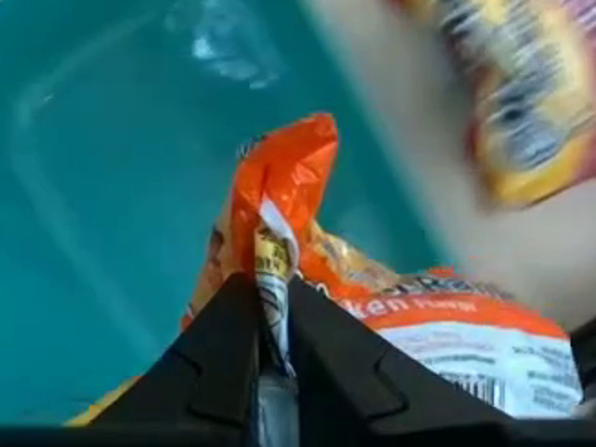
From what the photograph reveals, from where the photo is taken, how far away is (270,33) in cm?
27.2

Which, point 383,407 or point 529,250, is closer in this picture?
point 383,407

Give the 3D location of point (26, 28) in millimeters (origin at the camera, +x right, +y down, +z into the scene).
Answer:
(-114, -82, 237)

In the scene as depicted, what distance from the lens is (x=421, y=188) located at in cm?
29.4

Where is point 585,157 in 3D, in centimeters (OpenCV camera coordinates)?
(10.6, -2.5, 23.6)

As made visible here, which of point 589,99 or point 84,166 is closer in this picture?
point 589,99

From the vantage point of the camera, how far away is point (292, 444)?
3.67 inches

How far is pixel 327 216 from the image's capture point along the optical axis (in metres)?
0.294

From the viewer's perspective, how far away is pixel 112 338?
0.305 metres

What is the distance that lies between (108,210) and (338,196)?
0.116 m

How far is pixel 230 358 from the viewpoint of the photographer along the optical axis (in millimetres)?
73

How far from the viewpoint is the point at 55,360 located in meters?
0.267

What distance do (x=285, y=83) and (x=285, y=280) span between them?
0.191 metres

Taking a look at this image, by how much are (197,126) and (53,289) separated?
0.109 meters

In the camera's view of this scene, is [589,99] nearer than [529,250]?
Yes

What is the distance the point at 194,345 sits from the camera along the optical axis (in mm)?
76
